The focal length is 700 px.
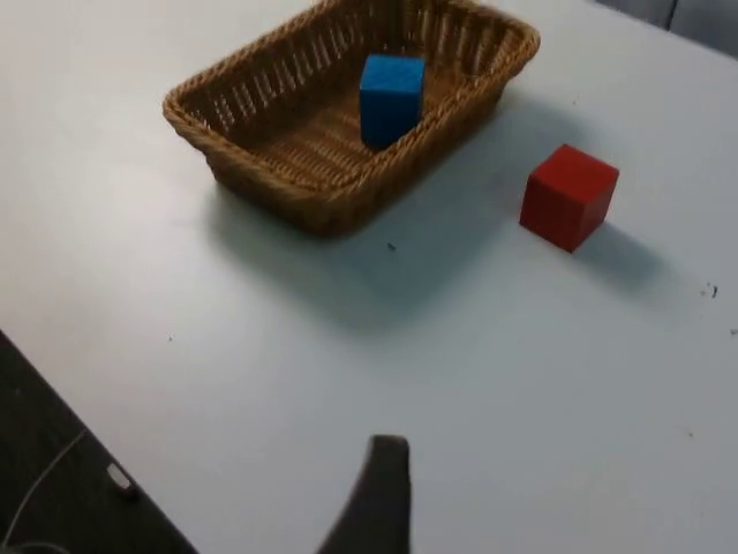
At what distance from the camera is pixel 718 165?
61.0 cm

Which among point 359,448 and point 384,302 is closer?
point 359,448

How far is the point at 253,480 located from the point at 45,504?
0.941 meters

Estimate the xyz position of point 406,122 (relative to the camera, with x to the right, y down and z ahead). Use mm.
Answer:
(32, -146, 591)

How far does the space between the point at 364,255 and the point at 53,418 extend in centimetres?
91.0

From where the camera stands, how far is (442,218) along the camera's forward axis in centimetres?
57.2

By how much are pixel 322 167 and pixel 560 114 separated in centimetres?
23.6

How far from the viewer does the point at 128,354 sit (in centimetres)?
48.5

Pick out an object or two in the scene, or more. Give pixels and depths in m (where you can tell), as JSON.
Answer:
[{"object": "basket", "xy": [266, 151]}, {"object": "red cube", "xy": [566, 194], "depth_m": 0.512}, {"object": "blue cube", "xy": [390, 98], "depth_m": 0.577}]

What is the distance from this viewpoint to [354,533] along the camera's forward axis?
8.4 centimetres

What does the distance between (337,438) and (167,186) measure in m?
0.285

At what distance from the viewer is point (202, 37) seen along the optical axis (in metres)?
0.755

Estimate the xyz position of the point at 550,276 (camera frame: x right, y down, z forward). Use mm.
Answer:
(137, -16, 529)

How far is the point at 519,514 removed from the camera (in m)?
0.408

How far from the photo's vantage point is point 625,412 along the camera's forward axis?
1.482 ft

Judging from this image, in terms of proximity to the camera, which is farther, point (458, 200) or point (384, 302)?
point (458, 200)

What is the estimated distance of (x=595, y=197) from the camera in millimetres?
513

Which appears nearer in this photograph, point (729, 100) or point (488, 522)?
point (488, 522)
